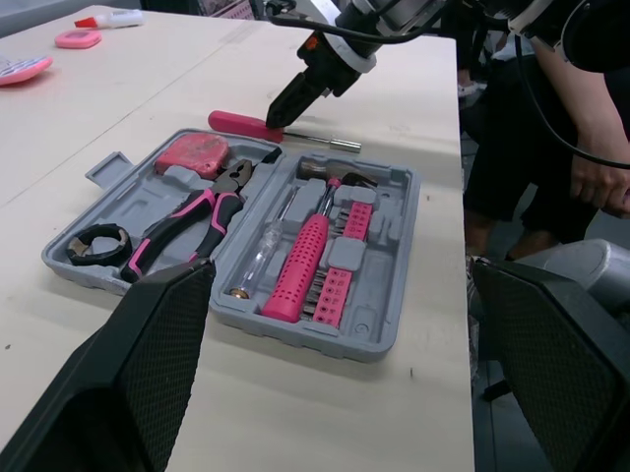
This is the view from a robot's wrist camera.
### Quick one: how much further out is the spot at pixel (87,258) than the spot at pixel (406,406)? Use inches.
My estimate is 2.0 inches.

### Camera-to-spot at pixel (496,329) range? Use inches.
It's 3.6 inches away.

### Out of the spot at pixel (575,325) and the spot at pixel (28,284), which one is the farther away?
The spot at pixel (28,284) is the more distant one.

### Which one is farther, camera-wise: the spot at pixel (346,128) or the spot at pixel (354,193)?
That would be the spot at pixel (346,128).

